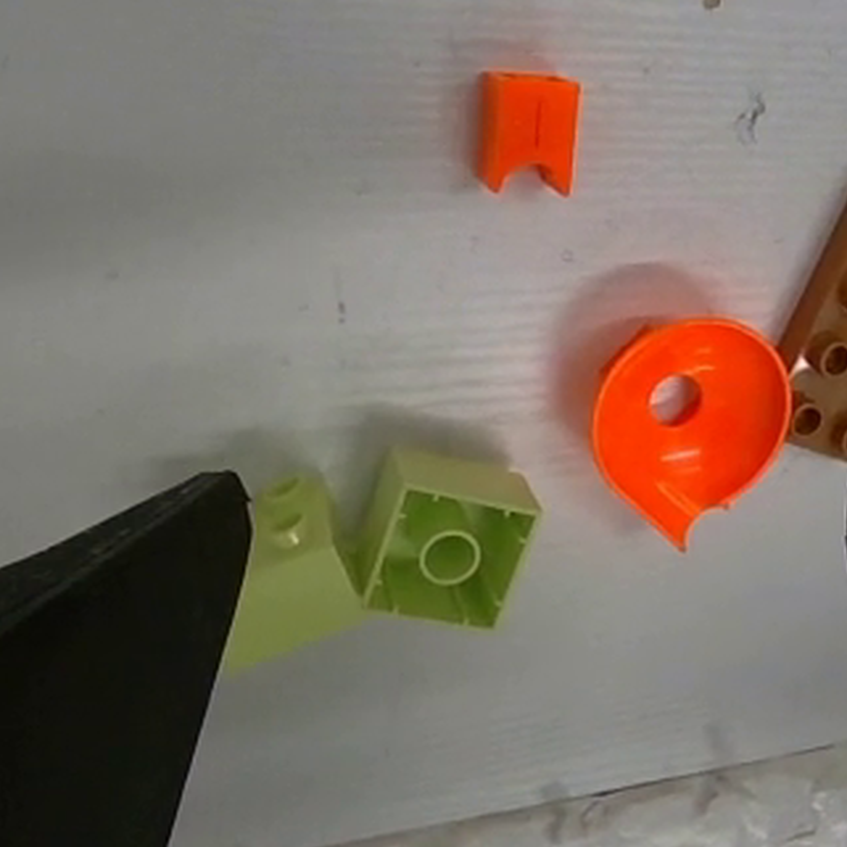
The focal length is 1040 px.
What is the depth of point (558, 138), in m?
0.20
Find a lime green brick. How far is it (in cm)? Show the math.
Position in the image: (447, 536)
Edges: (364, 525), (525, 554)
Apparent size = √((525 − 364)² + (554 − 525)²) = 164 px
Actual size ≈ 3.5 cm
Depth = focal length × actual size / apparent size = 1040 × 3.5 / 164 = 22.2 cm
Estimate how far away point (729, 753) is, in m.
0.29
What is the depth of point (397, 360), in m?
0.22
